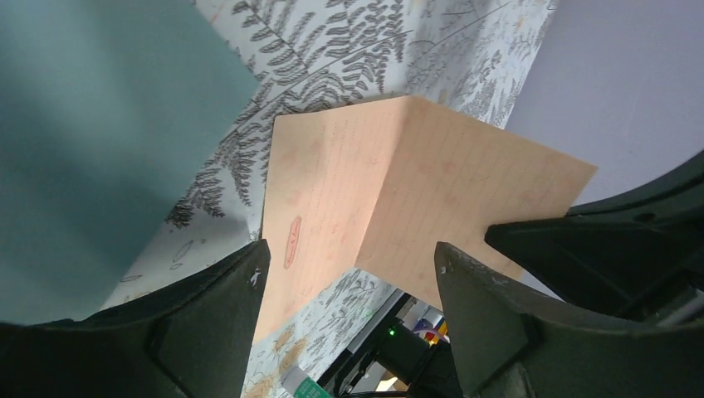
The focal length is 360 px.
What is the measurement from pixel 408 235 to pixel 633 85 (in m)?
0.415

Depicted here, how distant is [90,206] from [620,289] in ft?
0.785

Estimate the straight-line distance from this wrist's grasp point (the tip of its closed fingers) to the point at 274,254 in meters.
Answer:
0.047

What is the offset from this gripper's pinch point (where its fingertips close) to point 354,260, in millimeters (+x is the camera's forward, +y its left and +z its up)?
(128, -3, -26)

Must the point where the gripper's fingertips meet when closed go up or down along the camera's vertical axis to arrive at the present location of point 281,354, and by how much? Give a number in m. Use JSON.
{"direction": "down", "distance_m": 0.089}

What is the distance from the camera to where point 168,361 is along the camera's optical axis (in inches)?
2.75

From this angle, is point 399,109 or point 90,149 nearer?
point 90,149

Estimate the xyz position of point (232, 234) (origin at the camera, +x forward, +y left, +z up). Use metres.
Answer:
(0.144, 0.049, -0.013)

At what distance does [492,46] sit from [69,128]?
1.008 feet

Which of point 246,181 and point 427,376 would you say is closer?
point 246,181

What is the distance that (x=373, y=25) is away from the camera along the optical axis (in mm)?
152

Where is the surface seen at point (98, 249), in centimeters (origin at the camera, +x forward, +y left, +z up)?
(9.9, 7.1, -1.3)

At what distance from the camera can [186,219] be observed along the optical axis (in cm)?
12.1

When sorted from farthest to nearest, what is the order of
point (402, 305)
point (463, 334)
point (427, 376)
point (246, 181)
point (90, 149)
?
point (402, 305) > point (427, 376) > point (246, 181) > point (463, 334) > point (90, 149)

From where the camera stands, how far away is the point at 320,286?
24.8 centimetres

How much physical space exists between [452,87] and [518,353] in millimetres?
234

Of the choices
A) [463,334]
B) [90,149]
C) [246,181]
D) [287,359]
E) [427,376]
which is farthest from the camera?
[427,376]

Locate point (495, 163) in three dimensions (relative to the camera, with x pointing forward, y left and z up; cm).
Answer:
(20.6, -8.2, 2.3)

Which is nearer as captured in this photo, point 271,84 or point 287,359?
point 271,84

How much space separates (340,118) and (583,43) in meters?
0.455

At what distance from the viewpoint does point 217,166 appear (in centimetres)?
12.0

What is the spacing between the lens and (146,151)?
9.6cm

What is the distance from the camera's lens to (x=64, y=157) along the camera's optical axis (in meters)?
0.081

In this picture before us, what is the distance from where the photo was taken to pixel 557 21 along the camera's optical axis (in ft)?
1.518

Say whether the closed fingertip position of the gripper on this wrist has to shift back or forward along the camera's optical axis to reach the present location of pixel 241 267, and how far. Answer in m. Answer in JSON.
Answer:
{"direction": "back", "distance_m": 0.037}

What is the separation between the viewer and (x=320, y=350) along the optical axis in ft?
1.068

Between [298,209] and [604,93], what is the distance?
49.3 centimetres
